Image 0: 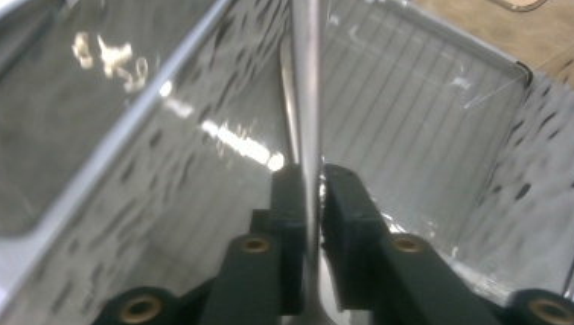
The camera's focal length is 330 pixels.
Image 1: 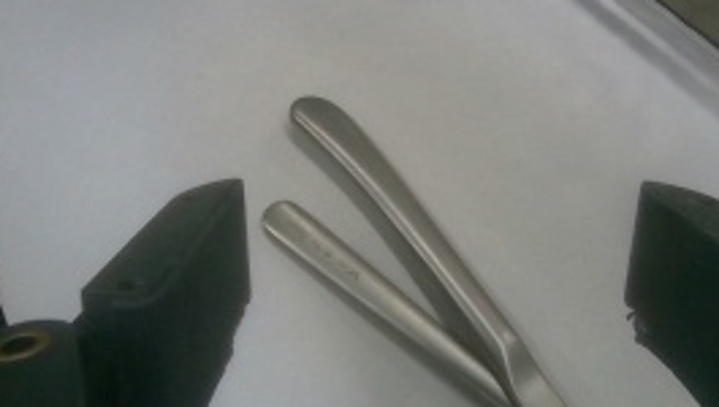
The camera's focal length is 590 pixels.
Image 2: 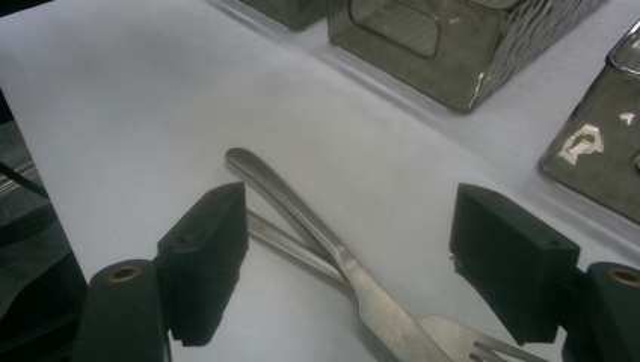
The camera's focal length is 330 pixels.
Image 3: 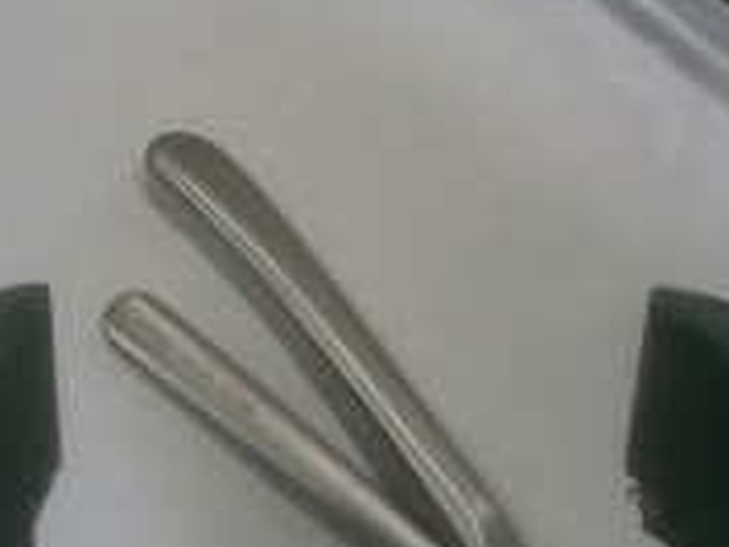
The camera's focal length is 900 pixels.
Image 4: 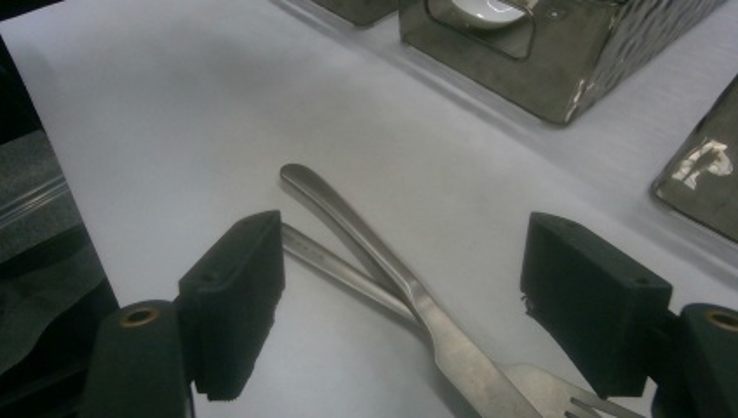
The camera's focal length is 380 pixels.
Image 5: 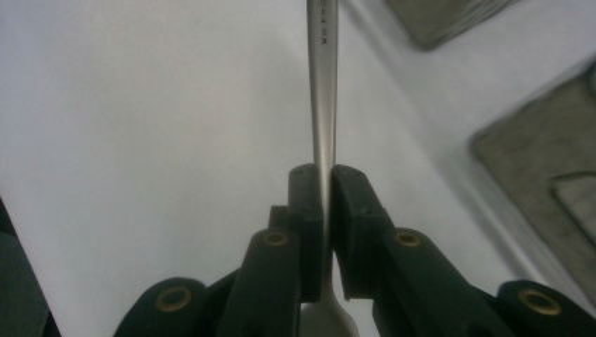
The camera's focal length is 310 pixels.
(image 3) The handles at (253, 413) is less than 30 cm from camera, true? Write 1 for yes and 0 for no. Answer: 1
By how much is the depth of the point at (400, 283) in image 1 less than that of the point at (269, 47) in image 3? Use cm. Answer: 4.4 cm
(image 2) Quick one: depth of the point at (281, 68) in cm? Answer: 28.7 cm
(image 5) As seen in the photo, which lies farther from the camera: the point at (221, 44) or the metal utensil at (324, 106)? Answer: the point at (221, 44)
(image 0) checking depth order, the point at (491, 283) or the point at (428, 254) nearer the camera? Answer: the point at (428, 254)
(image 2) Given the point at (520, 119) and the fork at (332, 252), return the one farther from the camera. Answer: the point at (520, 119)
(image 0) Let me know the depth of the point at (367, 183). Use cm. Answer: 19.0 cm
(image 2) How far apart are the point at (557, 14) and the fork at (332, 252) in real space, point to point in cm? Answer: 23.7 cm
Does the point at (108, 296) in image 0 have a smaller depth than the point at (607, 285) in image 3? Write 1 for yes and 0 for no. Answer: 1
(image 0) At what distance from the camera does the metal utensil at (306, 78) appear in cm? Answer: 9.0 cm
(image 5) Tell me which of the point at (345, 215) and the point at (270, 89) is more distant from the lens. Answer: the point at (270, 89)
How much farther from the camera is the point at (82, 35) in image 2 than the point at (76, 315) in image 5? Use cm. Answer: 18.4 cm
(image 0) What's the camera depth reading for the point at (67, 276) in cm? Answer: 11.8 cm
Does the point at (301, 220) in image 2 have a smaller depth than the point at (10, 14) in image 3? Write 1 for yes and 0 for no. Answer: 1
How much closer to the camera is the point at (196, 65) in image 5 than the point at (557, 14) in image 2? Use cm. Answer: 5.1 cm
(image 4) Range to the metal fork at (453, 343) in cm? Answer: 15.5 cm
